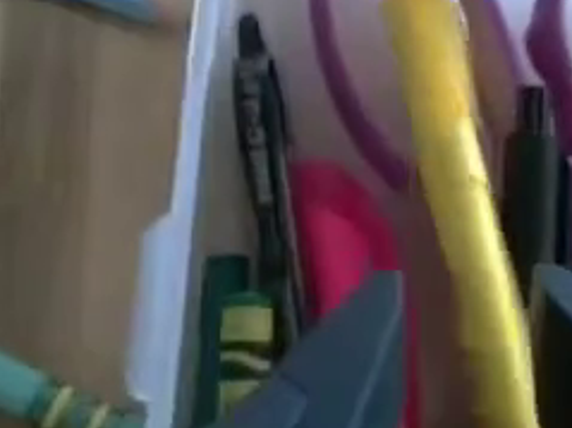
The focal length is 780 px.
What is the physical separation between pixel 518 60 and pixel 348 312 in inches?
3.34

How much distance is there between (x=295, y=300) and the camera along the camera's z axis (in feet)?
0.464

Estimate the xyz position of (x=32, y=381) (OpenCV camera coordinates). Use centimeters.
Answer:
(-4.2, 2.8, 13.8)

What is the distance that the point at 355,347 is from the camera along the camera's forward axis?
80 mm

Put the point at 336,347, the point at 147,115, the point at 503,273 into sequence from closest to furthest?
1. the point at 336,347
2. the point at 503,273
3. the point at 147,115

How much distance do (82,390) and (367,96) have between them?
76mm

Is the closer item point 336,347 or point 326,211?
point 336,347

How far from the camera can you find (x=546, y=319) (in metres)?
0.088

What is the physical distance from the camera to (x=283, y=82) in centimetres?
15.7

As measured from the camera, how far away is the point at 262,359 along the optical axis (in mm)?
135

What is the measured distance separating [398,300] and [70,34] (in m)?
0.096

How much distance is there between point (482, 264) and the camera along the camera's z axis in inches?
5.21

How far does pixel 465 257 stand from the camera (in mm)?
134

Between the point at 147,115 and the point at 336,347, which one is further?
the point at 147,115

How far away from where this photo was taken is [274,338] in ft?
0.452

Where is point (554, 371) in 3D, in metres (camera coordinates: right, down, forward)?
(0.030, 0.018, 0.086)

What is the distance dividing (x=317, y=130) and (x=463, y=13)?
0.123 feet

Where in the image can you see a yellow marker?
(467, 297)
